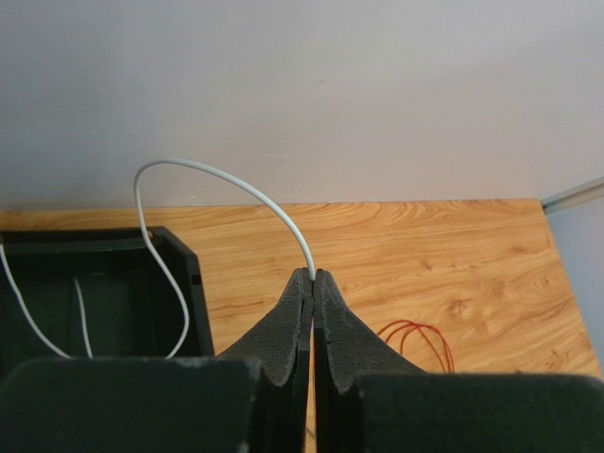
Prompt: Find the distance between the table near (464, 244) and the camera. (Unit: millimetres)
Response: Maybe 619 mm.

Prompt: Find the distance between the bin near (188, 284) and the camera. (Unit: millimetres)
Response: Maybe 283 mm.

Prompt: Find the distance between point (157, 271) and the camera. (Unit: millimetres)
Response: Maybe 322 mm.

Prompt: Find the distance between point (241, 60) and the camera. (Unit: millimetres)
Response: Maybe 206 mm.

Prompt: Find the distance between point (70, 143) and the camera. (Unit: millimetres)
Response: Maybe 242 mm.

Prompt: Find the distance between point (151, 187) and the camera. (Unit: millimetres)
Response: Maybe 330 mm.

